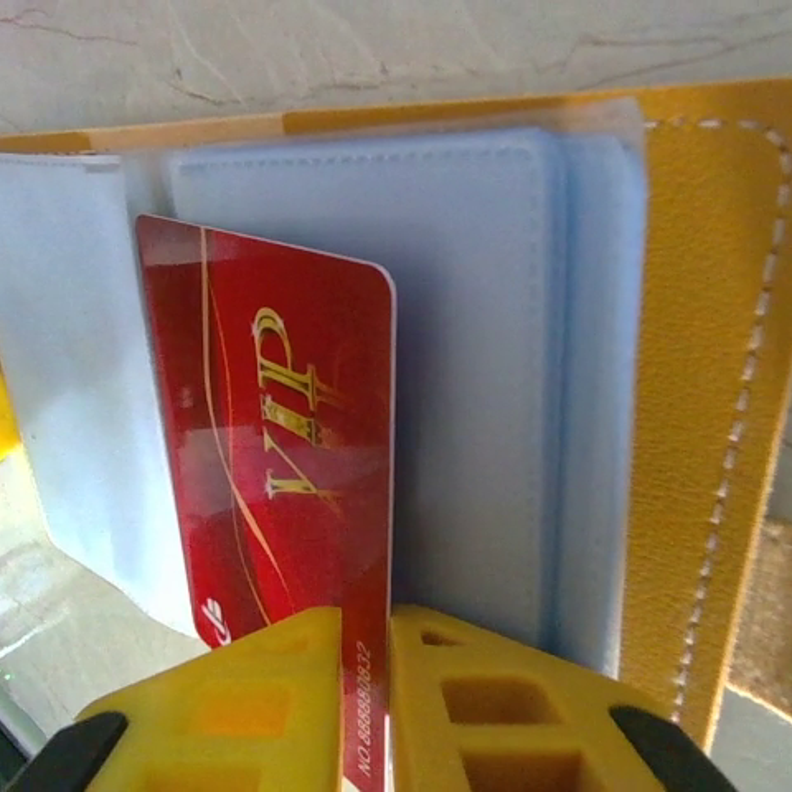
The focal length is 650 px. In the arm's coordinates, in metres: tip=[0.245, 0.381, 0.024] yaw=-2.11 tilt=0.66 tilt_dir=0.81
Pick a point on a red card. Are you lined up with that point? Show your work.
Red card: at (281, 446)
Going straight down, the gripper lands at: (365, 642)
Offset right in the image ≈ -0.012 m
Offset up in the image ≈ 0.029 m
Image right, in the arm's axes = (cos(yaw), sin(yaw)) = (cos(-2.11), sin(-2.11)) = (-0.513, -0.858)
Image up, in the arm's axes = (-sin(yaw), cos(yaw)) = (0.858, -0.513)
Move = offset right × image right + offset up × image up = -0.012 × (-0.513, -0.858) + 0.029 × (0.858, -0.513) = (0.031, -0.005) m
Goal = tip + move = (0.245, 0.381) + (0.031, -0.005) = (0.276, 0.376) m
Length of the move = √(0.031² + (-0.005)²) = 0.031 m
Lined up (within 0.02 m)? 0.031 ≥ 0.02, so no
